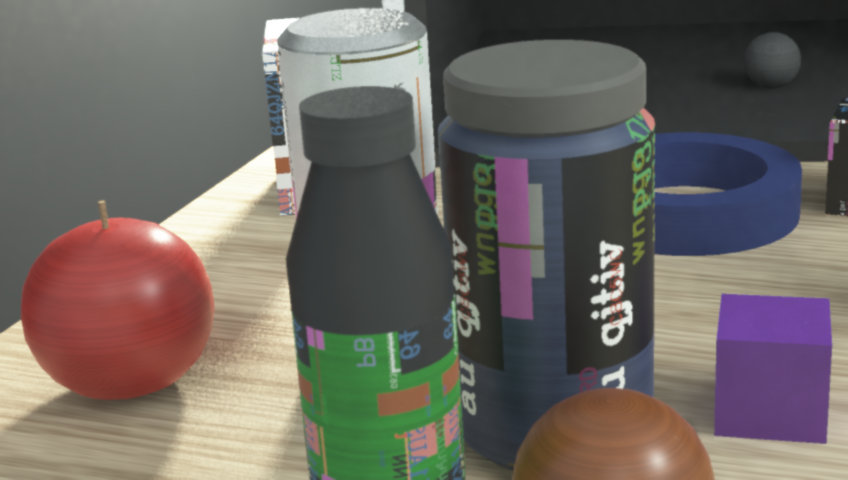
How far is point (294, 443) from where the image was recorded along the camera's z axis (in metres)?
0.47

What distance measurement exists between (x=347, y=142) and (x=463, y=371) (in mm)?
123

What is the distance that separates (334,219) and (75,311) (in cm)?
16.0

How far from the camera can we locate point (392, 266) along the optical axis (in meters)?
0.34

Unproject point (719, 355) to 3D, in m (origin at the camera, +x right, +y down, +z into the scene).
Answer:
(0.098, 0.038, 0.440)

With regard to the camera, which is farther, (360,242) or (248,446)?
(248,446)

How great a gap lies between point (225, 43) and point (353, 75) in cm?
75.1

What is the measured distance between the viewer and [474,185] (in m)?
0.40

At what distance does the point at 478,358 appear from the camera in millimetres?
424

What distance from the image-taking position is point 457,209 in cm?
41.1

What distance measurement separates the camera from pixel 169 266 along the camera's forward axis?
0.48 metres

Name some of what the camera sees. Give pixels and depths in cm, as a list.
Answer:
- bottle (372, 298): 34.5 cm
- jar (547, 230): 39.6 cm

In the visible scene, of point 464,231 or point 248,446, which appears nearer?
point 464,231

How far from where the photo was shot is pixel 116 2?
39.93 inches

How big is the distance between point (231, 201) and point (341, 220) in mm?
367

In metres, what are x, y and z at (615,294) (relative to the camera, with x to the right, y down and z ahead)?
(0.059, 0.017, 0.409)

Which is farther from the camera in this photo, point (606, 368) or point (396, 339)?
point (606, 368)

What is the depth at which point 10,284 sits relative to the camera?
3.025 ft
